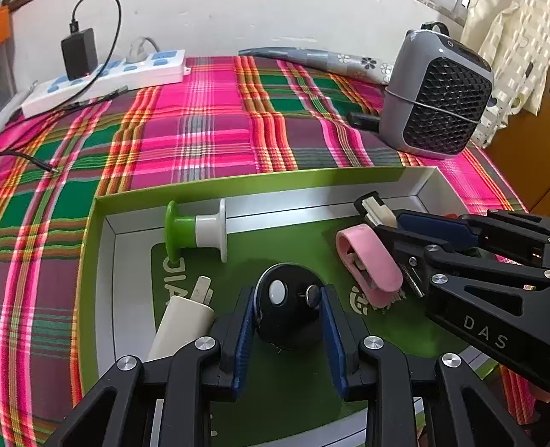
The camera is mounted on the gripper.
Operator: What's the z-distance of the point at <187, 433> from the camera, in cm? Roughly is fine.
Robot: ~4 centimetres.
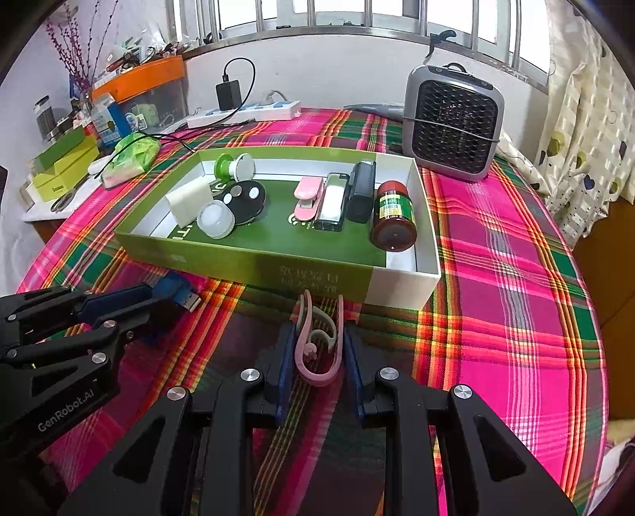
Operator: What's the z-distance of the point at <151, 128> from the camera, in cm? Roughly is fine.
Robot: ~47 centimetres.
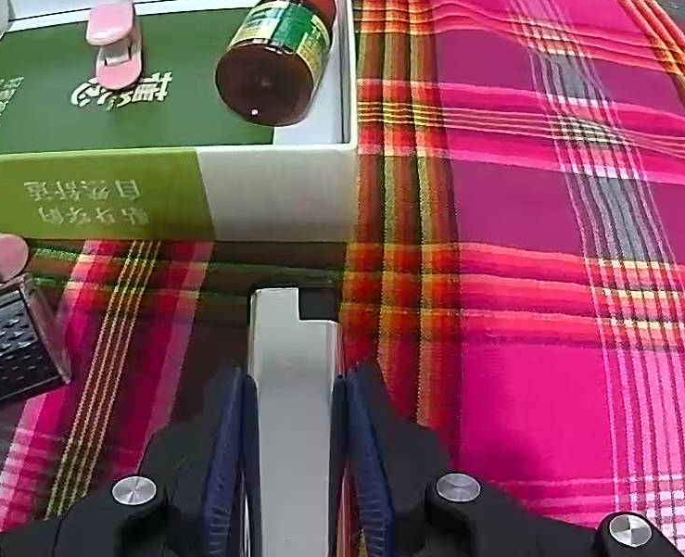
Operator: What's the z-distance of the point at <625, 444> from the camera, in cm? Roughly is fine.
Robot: ~12 centimetres.
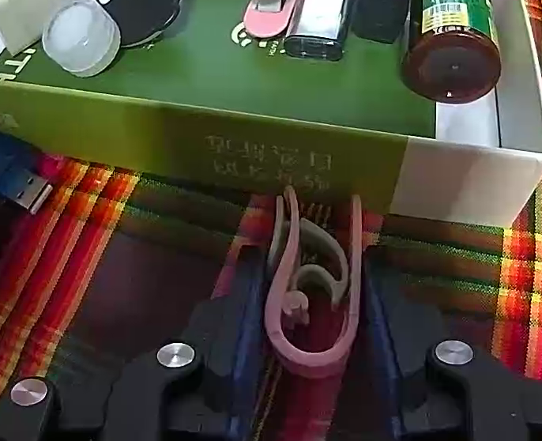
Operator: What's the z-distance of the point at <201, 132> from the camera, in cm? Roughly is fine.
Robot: ~12 centimetres.
